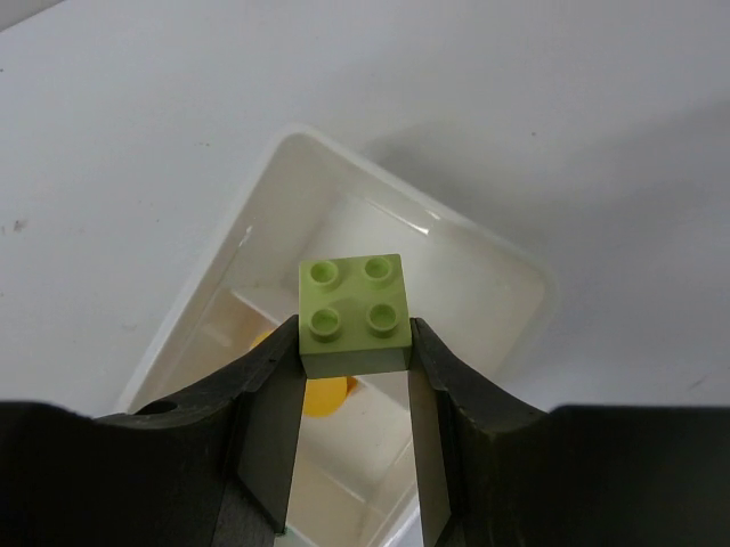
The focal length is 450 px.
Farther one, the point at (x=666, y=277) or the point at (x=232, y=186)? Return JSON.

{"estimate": "point at (x=232, y=186)"}

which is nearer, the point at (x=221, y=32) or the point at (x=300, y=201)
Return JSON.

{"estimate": "point at (x=300, y=201)"}

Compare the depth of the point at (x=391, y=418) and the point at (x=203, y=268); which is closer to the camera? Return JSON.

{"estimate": "point at (x=203, y=268)"}

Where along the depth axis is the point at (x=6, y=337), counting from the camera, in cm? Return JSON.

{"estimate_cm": 33.4}

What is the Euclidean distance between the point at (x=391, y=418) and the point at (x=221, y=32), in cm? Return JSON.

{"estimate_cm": 27.9}

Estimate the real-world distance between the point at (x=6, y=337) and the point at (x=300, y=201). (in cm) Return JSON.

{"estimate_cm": 26.9}

